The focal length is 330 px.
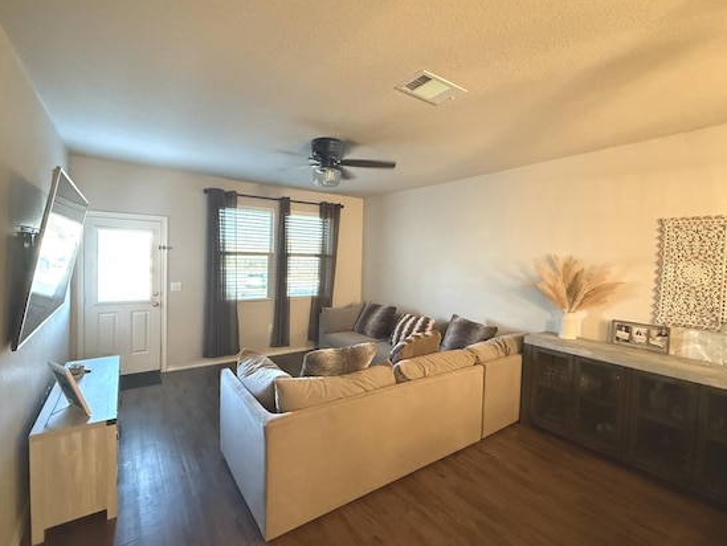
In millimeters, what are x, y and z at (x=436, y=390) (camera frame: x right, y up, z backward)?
(537, -864, -2445)

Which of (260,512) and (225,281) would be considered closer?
(260,512)

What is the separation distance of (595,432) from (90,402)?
12.3 feet

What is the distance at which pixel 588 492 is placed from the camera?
2.26 m

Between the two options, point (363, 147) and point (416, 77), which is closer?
point (416, 77)

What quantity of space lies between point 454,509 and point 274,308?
3636mm

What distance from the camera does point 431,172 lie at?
3909 mm

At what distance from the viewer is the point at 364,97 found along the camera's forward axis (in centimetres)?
205

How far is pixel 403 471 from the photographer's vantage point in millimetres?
2310

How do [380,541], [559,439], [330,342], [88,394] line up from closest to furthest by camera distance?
[380,541]
[88,394]
[559,439]
[330,342]

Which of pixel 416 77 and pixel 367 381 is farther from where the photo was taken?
pixel 367 381

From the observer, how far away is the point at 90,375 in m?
2.65

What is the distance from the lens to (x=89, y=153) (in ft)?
11.4

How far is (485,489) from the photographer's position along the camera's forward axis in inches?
88.4

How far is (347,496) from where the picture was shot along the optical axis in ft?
6.73

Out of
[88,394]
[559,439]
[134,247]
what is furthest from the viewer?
[134,247]

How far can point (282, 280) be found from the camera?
4.93m

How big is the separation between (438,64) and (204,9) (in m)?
1.10

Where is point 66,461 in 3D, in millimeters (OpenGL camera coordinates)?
(-1656, -1051, -1836)

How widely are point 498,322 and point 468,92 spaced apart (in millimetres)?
2641

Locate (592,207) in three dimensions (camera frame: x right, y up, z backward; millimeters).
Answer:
(2128, 613, -3069)

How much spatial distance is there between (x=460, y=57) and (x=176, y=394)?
13.0 feet

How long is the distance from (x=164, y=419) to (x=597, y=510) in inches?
135
